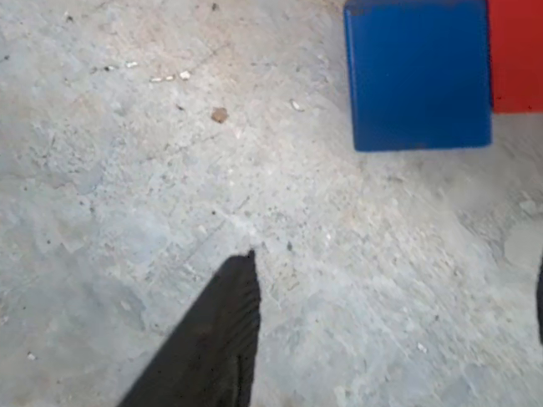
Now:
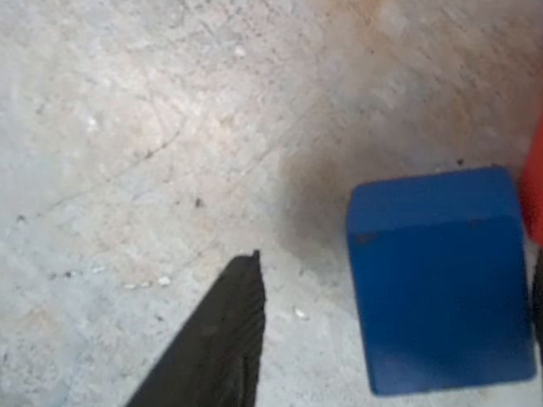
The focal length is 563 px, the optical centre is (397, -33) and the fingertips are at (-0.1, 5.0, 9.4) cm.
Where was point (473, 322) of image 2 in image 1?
[444, 105]
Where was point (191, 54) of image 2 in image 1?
out of view
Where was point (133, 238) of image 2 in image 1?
[160, 37]
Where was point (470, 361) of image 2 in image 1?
[434, 124]
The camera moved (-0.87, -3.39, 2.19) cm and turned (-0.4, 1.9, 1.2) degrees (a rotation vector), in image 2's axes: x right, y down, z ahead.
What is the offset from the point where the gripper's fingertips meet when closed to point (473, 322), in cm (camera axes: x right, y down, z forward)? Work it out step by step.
Same point in image 1: (444, 105)
Lens distortion: small
With the camera's turn undone = (444, 105) rotated by (0.4, -1.9, -1.2) degrees = (428, 100)
Parallax in y = 100 - 322 = -222 px
Pixels from centre = 100 - (-33) = 133 px
Depth = (focal length * move down - pixels from centre * move ahead) / parallax = (563 * (-3.39) - 133 * 2.19) / (-222) = (-1908.57 - 291.27) / (-222) = -2199.84 / (-222) = 9.9 cm
Right of the camera ≈ 1.4 cm
Down from the camera ≈ 5.8 cm
From the fingertips = (right, down, depth) - fingertips = (1.4, 5.8, 9.9) - (-0.1, 5.0, 9.4) = (1.5, 0.8, 0.5) cm
Between the fingers? yes
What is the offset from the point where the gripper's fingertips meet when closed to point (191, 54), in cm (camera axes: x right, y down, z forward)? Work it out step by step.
Same point in image 1: out of view, so can't triangulate
Estimated depth ≈ 10.5 cm
Right of the camera = (x - centre x) * depth / focal length = (191 - 397) * 10.5 / 563 = -3.8 cm
Down from the camera = (y - centre y) * depth / focal length = (54 - (-33)) * 10.5 / 563 = 1.6 cm
From the fingertips = (right, down, depth) - fingertips = (-3.8, 1.6, 10.5) - (-0.1, 5.0, 9.4) = (-3.7, -3.4, 1.1) cm
Between the fingers? no
